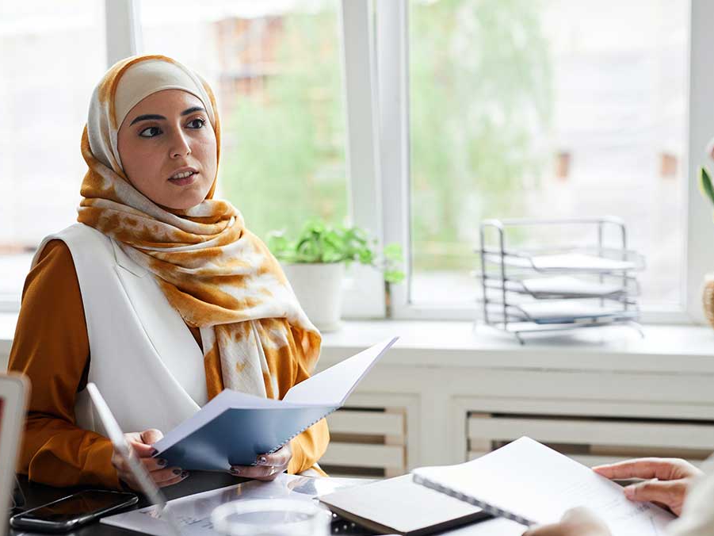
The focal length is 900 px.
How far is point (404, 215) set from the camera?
9.51 ft

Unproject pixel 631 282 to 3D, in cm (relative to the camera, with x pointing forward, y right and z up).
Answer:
(267, 82, -4)

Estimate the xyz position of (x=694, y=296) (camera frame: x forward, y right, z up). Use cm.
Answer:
(268, 101, -8)

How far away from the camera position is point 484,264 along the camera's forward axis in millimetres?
2625

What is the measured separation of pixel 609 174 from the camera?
9.16 feet

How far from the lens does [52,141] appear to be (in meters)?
3.28

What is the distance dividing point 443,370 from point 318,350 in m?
0.55

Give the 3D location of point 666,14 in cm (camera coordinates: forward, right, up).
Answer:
(266, 92, 75)

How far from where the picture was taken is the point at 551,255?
266cm

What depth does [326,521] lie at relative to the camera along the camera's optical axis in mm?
1225

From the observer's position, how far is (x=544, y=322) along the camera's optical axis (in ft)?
7.96

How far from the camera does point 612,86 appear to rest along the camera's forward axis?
2739 mm

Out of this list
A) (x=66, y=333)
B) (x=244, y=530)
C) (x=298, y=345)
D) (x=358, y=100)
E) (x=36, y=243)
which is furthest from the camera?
(x=36, y=243)

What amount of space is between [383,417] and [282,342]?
2.22 ft

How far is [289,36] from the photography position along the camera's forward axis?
114 inches

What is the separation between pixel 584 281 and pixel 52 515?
181 cm

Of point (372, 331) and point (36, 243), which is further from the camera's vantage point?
point (36, 243)

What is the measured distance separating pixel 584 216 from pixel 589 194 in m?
0.07

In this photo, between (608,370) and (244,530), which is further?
(608,370)

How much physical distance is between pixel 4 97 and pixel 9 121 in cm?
9

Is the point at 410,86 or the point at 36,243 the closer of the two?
the point at 410,86

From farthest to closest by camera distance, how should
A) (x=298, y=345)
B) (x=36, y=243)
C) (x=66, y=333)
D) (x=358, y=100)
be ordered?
(x=36, y=243)
(x=358, y=100)
(x=298, y=345)
(x=66, y=333)

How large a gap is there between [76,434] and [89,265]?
315 millimetres
